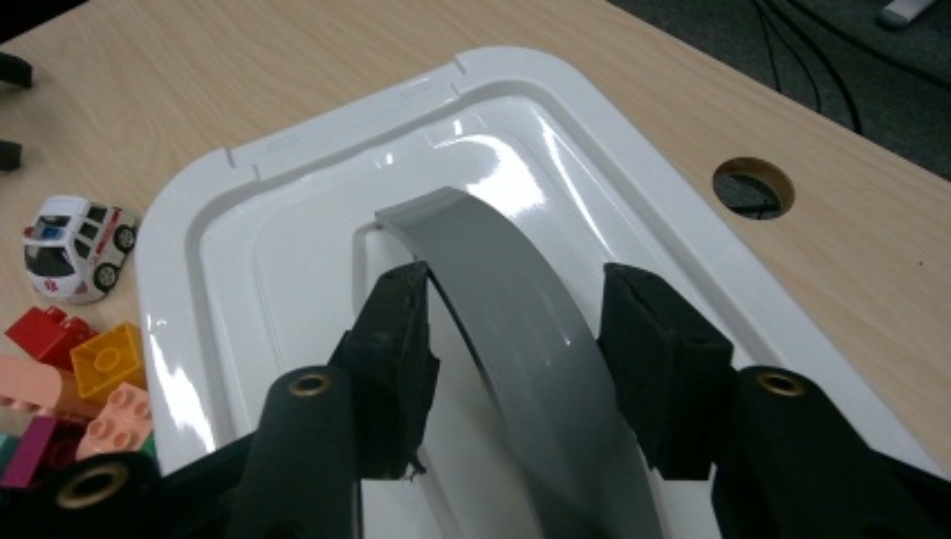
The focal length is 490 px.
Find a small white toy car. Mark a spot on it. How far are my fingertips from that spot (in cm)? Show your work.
Where the fingertips would meet: at (513, 297), depth ≈ 11.2 cm
Small white toy car: at (81, 232), depth ≈ 28.8 cm
Ahead = object depth - fingertip depth = 28.8 - 11.2 = 17.6 cm
Right of the fingertips ≈ -24.3 cm
Down from the fingertips ≈ -2.8 cm
Total distance = √(ahead² + right² + down²) = √(17.6² + (-24.3)² + (-2.8)²) = 30.1 cm
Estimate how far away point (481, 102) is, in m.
0.292
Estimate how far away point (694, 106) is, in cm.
34.5
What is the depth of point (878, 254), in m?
0.283
